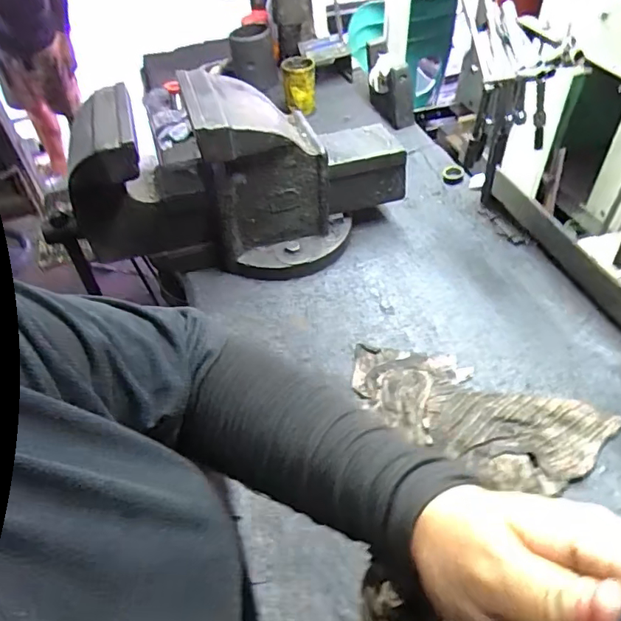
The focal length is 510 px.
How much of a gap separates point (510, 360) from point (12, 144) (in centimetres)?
236.7

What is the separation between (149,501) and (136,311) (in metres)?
0.129

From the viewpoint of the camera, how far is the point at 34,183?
2.364 metres

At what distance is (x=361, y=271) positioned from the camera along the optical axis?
2.844 ft

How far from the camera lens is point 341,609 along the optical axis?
0.520 m

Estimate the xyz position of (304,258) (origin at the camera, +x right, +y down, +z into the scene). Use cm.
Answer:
(-1.0, -8.5, 83.8)

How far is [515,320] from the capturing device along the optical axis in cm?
78.6

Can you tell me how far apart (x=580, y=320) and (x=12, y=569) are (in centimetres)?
77.2

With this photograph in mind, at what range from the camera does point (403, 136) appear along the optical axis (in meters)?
1.196

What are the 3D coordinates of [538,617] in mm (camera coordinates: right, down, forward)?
(72, 96, 161)

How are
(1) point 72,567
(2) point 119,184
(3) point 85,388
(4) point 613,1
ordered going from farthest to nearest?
(4) point 613,1, (2) point 119,184, (3) point 85,388, (1) point 72,567

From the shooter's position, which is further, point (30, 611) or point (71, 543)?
point (71, 543)

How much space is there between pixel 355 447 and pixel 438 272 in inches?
25.10

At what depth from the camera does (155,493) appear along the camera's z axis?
0.876 ft

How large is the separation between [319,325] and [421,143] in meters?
0.598

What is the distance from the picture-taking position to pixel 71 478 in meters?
0.229

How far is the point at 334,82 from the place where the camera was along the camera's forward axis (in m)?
1.409

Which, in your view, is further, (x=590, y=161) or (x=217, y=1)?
(x=217, y=1)

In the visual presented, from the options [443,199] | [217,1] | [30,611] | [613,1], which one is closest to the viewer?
[30,611]

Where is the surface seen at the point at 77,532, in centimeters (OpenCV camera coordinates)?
(-10.1, 9.6, 22.2)

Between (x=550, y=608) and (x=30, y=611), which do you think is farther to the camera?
(x=30, y=611)

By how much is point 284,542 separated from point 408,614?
334mm

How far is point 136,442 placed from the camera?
0.926ft
